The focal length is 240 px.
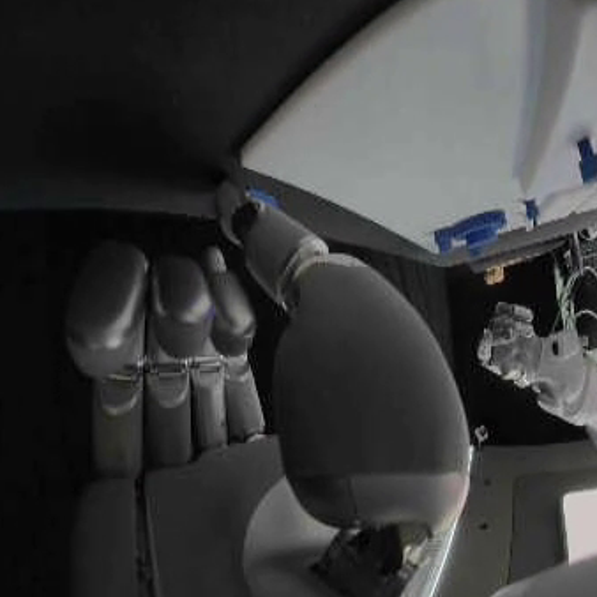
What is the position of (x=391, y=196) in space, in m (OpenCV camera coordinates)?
(0.061, -0.053, 0.147)

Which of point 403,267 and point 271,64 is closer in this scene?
point 271,64

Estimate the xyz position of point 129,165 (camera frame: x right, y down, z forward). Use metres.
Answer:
(-0.071, -0.047, 0.080)

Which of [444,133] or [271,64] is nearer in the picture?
[271,64]

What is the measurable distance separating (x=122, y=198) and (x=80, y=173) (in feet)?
0.092

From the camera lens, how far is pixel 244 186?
0.405 ft

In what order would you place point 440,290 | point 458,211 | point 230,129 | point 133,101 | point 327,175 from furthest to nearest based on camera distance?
point 440,290, point 458,211, point 327,175, point 230,129, point 133,101

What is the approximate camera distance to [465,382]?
2338 millimetres

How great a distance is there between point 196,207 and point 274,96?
79mm

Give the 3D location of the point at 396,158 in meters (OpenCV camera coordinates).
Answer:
(0.049, -0.054, 0.105)

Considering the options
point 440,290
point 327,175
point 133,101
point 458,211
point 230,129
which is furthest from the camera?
point 440,290

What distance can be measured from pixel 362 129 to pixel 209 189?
81 mm

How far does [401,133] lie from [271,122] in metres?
0.055

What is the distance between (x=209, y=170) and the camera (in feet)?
0.337

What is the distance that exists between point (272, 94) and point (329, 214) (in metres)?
0.117

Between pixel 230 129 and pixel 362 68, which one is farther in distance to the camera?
pixel 230 129

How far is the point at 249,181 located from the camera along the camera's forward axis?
0.120 metres

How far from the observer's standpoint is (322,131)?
84mm

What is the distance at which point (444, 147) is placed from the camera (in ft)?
0.320

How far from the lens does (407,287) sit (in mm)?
1490

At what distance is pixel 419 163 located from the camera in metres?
0.110

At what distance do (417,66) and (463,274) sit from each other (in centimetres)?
297.9

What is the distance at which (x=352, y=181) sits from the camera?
122 millimetres
